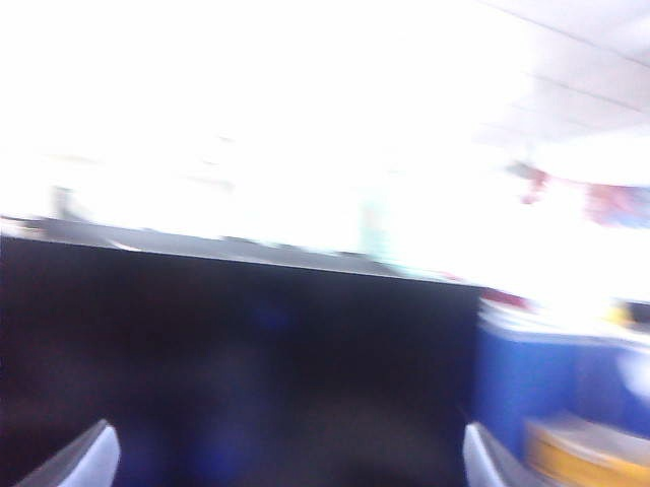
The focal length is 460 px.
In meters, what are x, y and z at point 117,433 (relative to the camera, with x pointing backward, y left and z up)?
(-0.448, 0.209, -0.183)

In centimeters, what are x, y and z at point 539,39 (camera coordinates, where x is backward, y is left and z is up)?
(-140.8, -62.6, 62.6)

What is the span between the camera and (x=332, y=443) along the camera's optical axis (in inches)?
21.03

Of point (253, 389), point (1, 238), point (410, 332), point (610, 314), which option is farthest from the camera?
point (610, 314)

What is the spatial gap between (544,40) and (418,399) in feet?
4.217

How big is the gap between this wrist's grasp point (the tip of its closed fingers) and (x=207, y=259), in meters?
0.400

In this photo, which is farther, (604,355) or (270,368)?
(604,355)

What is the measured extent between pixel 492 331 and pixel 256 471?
0.454 metres

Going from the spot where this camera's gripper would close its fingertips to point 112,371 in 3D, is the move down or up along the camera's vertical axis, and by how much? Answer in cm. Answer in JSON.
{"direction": "down", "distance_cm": 8.4}

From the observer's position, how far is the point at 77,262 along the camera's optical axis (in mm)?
432

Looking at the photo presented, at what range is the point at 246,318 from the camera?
493 millimetres

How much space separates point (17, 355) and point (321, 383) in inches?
11.73

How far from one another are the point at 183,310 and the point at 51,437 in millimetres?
161

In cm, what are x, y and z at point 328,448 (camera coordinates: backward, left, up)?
(-53.2, 0.6, -23.5)

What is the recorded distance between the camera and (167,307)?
0.462 meters

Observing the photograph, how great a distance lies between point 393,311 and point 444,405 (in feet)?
0.472

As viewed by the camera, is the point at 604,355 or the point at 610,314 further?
the point at 610,314

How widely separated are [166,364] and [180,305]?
6.0cm

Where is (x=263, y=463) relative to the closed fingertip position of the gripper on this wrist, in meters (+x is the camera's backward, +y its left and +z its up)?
(-0.409, 0.067, -0.200)

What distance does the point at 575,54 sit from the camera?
144.8 centimetres

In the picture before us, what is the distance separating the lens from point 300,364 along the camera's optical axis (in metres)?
0.517

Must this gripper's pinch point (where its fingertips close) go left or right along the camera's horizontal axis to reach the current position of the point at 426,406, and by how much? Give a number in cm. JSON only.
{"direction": "right", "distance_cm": 12.5}

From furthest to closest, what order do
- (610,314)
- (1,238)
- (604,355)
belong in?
(610,314) > (604,355) > (1,238)

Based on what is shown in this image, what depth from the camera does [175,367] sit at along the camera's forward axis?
0.467 metres

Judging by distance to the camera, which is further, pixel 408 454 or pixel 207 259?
pixel 408 454

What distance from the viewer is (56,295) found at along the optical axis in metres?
0.426

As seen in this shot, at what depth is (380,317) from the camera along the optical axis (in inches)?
21.83
